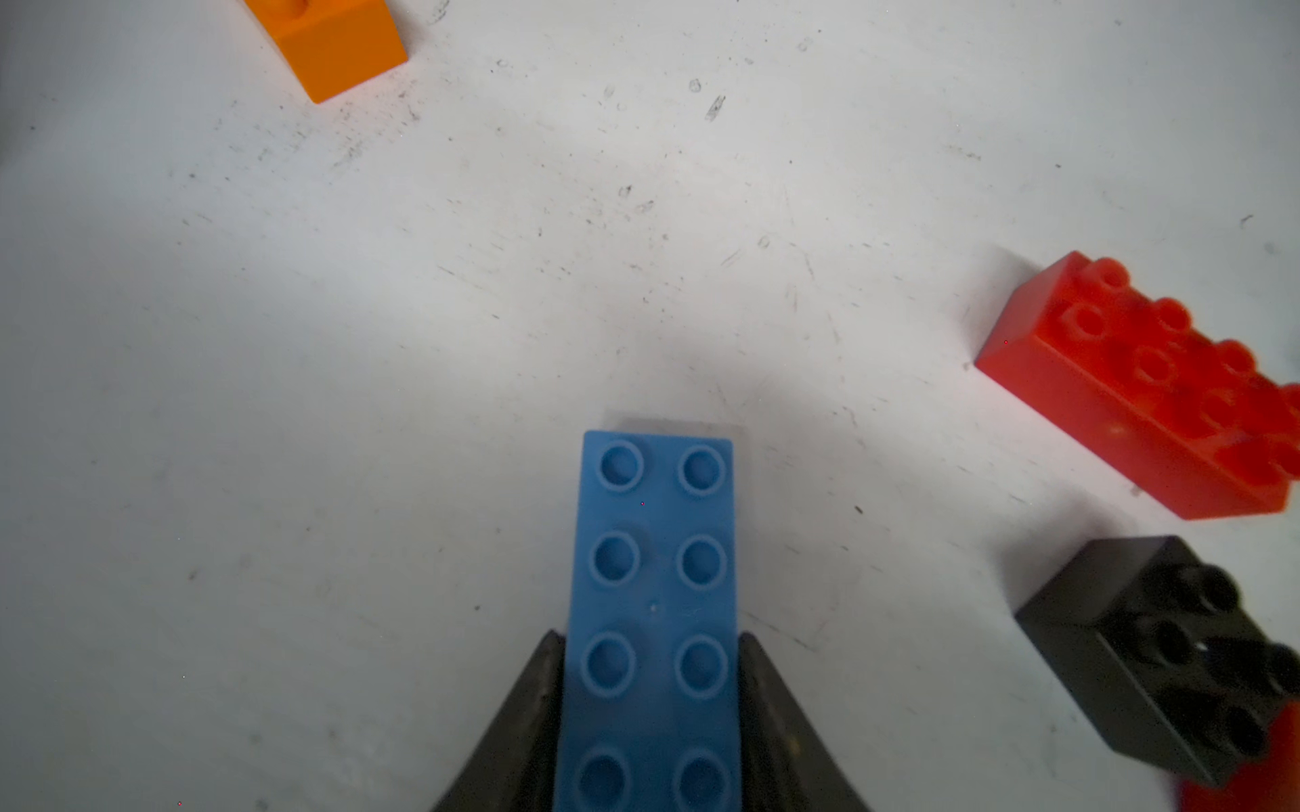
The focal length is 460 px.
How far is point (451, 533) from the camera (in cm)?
10.5
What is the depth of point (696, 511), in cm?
8.9
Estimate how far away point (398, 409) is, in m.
0.112
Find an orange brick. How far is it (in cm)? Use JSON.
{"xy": [336, 38], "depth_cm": 12.8}
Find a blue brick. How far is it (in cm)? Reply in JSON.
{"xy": [647, 717], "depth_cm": 7.7}
